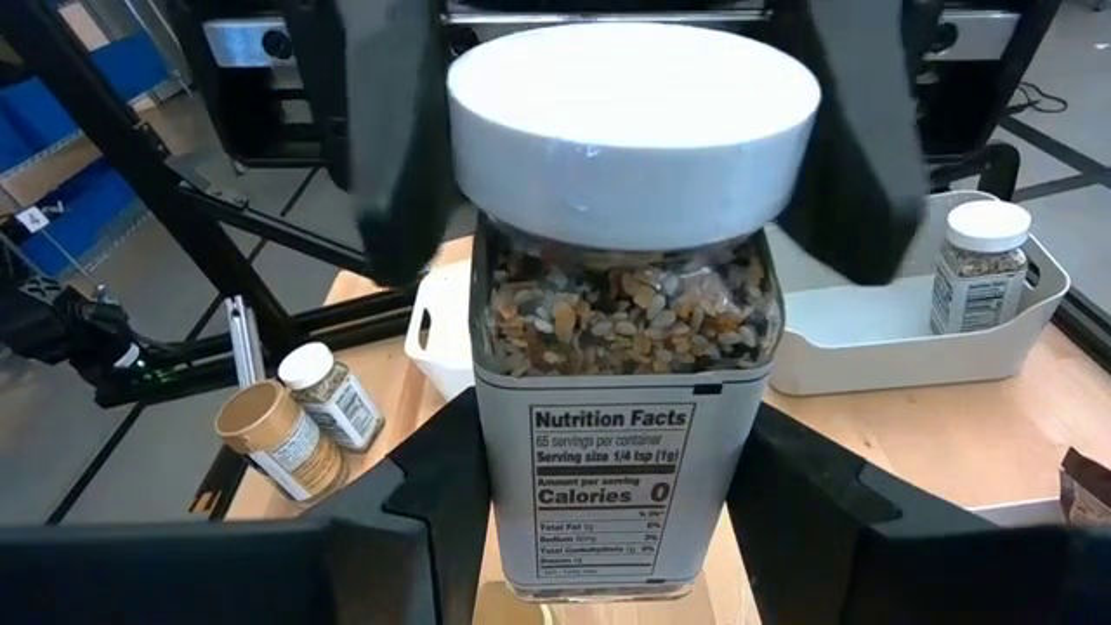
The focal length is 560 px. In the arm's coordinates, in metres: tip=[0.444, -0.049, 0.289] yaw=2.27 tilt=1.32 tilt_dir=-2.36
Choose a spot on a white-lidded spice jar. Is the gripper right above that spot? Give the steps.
White-lidded spice jar: at (629, 330)
Spot straight below the gripper: (611, 410)
Gap right in the picture ≈ 0.009 m
Gap up in the picture ≈ -0.023 m, after correcting for the viewing angle (in raw pixels, the point is above the landing spot)
Picture right, in the arm's axes = (cos(yaw), sin(yaw)) = (cos(2.27), sin(2.27)) = (-0.644, 0.765)
Picture up, in the arm's axes = (-sin(yaw), cos(yaw)) = (-0.765, -0.644)
Move = gap right × picture right + gap up × picture up = 0.009 × (-0.644, 0.765) + (-0.023) × (-0.765, -0.644) = (0.012, 0.022) m
Target = tip + move = (0.444, -0.049) + (0.012, 0.022) = (0.456, -0.027) m
Distance to move = √(0.012² + 0.022²) = 0.025 m
Lined up (within 0.02 m)? 0.025 ≥ 0.02, so no
